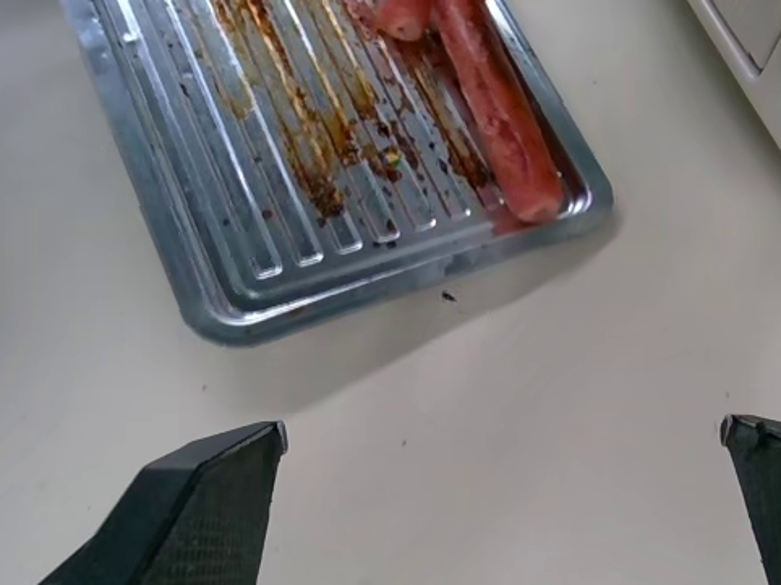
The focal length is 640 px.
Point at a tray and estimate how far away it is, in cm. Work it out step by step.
Position in the image: (281, 193)
Opposite edges: (131, 180), (530, 47)
Apparent span = sqrt((530 - 131)^2 + (180 - 47)^2) = 421 px
True span ≈ 14.7 cm
Distance = focal length * true span / apparent span = 640 * 14.7 / 421 = 22.3 cm
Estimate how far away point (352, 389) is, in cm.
21.1
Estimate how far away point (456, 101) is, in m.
0.235
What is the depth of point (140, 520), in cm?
6.6
